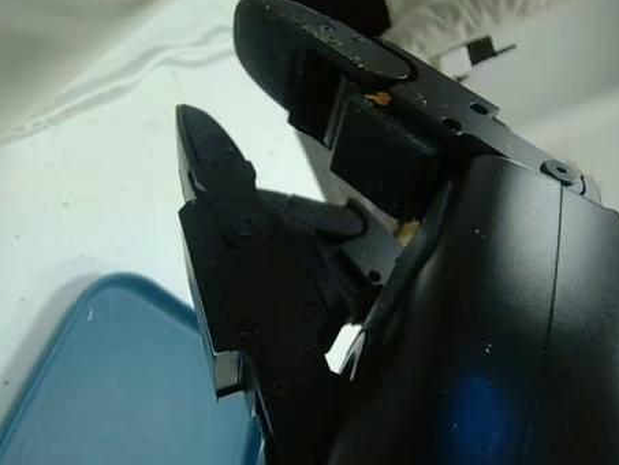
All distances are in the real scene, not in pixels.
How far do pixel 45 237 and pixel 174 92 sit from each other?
18.6 cm

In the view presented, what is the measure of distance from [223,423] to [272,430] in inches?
11.40

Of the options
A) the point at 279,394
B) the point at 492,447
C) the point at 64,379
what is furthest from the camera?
the point at 64,379

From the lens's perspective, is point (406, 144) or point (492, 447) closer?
point (492, 447)

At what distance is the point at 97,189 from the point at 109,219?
2.2 centimetres

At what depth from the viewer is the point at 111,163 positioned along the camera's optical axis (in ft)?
1.014

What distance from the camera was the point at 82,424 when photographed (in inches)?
9.55

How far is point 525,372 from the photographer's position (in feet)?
0.166

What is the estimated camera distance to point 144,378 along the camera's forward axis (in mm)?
281

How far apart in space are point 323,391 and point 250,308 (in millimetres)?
20

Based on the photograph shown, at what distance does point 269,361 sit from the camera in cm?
7.1

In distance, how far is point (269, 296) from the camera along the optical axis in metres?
0.078

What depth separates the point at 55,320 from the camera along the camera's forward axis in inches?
9.78

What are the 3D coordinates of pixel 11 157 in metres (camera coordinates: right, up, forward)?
(-0.172, 0.043, 0.254)

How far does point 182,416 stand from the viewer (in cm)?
29.6

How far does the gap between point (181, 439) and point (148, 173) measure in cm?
19.9

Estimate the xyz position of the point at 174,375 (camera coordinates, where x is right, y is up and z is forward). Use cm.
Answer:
(-9.7, -10.3, 30.0)

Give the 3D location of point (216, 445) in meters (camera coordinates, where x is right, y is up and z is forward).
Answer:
(-0.070, -0.161, 0.312)

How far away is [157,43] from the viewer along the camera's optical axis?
0.388m

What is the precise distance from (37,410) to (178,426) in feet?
0.304

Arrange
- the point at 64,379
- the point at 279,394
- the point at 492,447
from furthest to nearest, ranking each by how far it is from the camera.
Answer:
the point at 64,379, the point at 279,394, the point at 492,447

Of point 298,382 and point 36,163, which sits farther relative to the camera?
point 36,163
